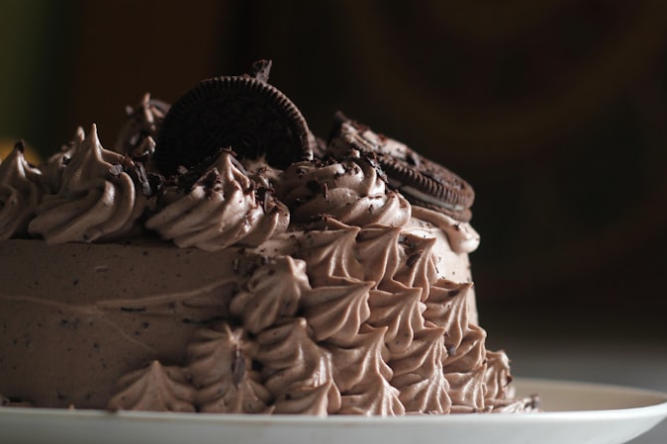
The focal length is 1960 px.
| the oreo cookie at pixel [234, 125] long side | 1.7 in. |
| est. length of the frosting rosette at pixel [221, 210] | 1.5 in. |
